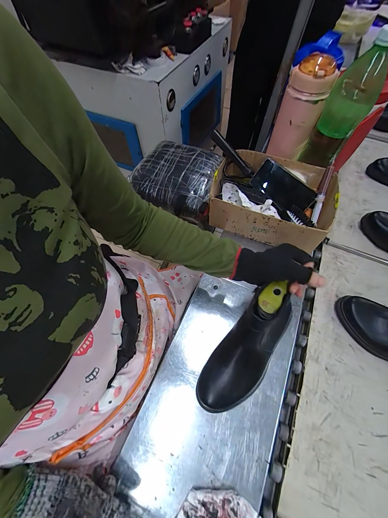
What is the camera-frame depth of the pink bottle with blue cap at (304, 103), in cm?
49.4
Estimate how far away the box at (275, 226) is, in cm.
51.9
